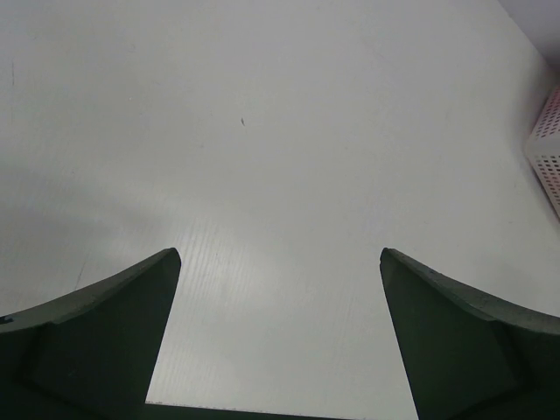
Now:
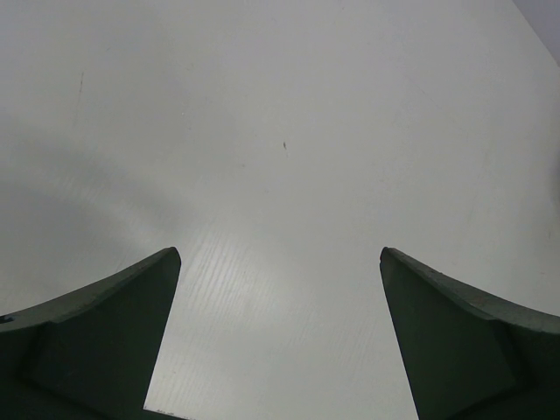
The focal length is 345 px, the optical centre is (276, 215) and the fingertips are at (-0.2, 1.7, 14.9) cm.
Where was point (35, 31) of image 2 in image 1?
out of view
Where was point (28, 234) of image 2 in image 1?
out of view
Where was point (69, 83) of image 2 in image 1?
out of view
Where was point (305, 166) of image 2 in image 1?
[267, 142]
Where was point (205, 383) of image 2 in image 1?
[190, 369]
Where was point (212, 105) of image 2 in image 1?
[162, 88]
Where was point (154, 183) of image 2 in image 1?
[109, 174]
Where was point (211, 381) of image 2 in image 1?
[196, 366]
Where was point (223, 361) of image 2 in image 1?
[206, 346]
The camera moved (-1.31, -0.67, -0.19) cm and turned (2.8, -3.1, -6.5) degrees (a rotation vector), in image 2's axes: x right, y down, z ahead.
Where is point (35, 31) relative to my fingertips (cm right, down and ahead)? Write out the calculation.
Same point in image 1: out of view, so can't triangulate
Estimated depth ~ 25.0 cm
Right of the camera = (x - centre x) * depth / focal length = (35 - 276) * 25.0 / 345 = -17.5 cm
Down from the camera = (y - centre y) * depth / focal length = (31 - 215) * 25.0 / 345 = -13.3 cm
Offset = (right, down, depth) - fingertips = (-17.5, -13.3, 25.0) - (-0.2, 1.7, 14.9) = (-17.3, -15.0, 10.1) cm
Between the fingers? no
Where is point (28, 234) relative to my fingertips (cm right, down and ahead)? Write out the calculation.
Same point in image 1: out of view, so can't triangulate
Estimated depth ~ 25.2 cm
Right of the camera = (x - centre x) * depth / focal length = (28 - 276) * 25.2 / 345 = -18.1 cm
Down from the camera = (y - centre y) * depth / focal length = (234 - 215) * 25.2 / 345 = 1.4 cm
Offset = (right, down, depth) - fingertips = (-18.1, 1.4, 25.2) - (-0.2, 1.7, 14.9) = (-17.9, -0.3, 10.3) cm
Between the fingers? no
